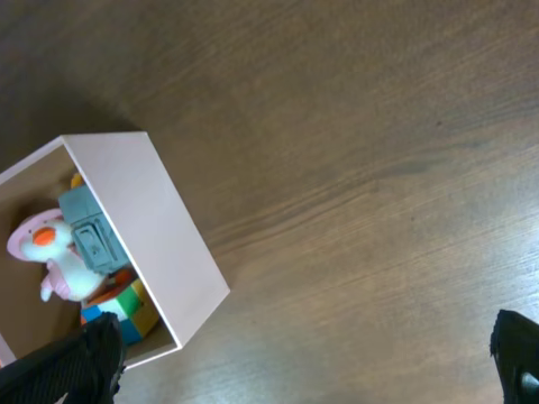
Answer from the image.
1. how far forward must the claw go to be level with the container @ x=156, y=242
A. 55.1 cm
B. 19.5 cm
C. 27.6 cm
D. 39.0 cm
B.
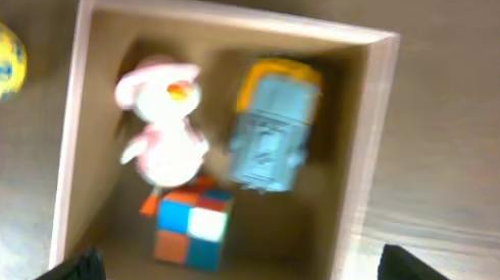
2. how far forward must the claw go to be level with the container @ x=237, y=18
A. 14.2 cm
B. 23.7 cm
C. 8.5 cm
A.
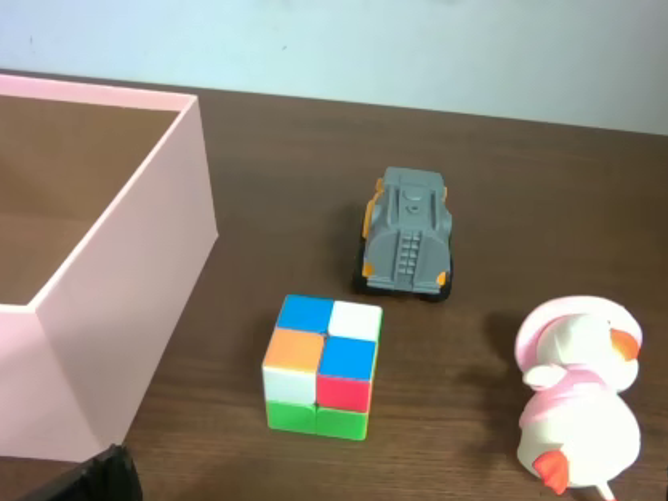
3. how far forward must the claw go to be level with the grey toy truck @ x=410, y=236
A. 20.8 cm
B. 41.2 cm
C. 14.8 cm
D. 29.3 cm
A.
